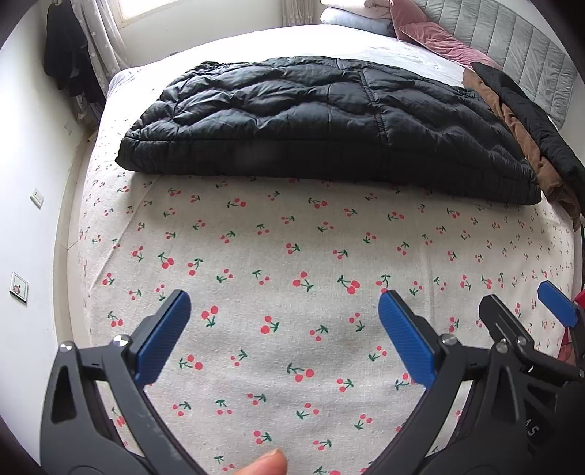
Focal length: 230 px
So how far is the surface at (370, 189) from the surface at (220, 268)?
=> ~6.7 inches
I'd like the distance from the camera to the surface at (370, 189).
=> ~8.8 inches
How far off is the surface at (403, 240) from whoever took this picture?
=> ~7.4 inches
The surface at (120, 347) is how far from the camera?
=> ~2.4 inches
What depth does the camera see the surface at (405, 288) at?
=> ~6.4 inches
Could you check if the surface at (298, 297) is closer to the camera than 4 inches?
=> no
